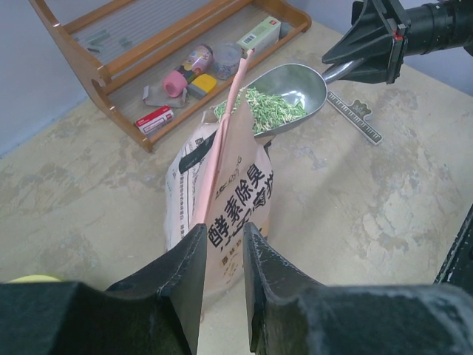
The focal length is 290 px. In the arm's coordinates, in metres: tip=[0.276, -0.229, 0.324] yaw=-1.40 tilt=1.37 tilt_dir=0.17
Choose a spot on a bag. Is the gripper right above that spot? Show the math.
Bag: at (222, 186)
Spot straight below the gripper: (235, 306)
Gap right in the image: about -0.007 m
Gap up in the image: about 0.066 m
Image right, in the arm's axes = (cos(yaw), sin(yaw)) = (cos(-1.40), sin(-1.40)) = (0.170, -0.985)
Image up, in the arm's axes = (-sin(yaw), cos(yaw)) = (0.985, 0.170)
Move = gap right * image right + gap up * image up = -0.007 * (0.170, -0.985) + 0.066 * (0.985, 0.170) = (0.064, 0.018) m
Goal = tip + move = (0.276, -0.229) + (0.064, 0.018) = (0.340, -0.211) m
Length of the move = sqrt(0.064^2 + 0.018^2) = 0.066 m
Lined up (within 0.02 m)? 0.066 >= 0.02, so no
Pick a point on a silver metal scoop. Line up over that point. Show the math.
Silver metal scoop: at (298, 83)
Spot straight below the gripper: (235, 306)
Gap right in the image: about 0.084 m
Gap up in the image: about 0.241 m
Image right, in the arm's axes = (cos(yaw), sin(yaw)) = (cos(-1.40), sin(-1.40)) = (0.170, -0.985)
Image up, in the arm's axes = (-sin(yaw), cos(yaw)) = (0.985, 0.170)
Move = gap right * image right + gap up * image up = 0.084 * (0.170, -0.985) + 0.241 * (0.985, 0.170) = (0.252, -0.042) m
Goal = tip + move = (0.276, -0.229) + (0.252, -0.042) = (0.528, -0.271) m
Length of the move = sqrt(0.252^2 + (-0.042)^2) = 0.255 m
Already lined up (within 0.02 m)? 0.255 >= 0.02, so no
